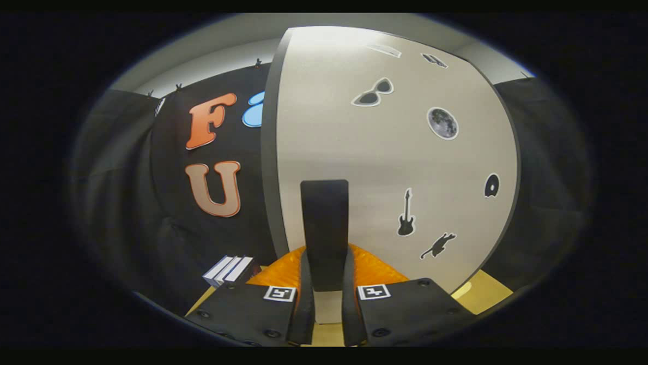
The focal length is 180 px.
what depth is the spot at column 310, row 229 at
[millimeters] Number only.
116
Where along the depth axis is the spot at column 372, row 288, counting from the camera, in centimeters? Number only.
7.0
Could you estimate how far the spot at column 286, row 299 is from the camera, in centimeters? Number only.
6.4
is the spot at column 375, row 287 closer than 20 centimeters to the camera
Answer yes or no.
yes
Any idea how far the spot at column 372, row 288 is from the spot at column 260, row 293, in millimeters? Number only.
55
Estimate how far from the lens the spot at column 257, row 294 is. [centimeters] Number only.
6.5
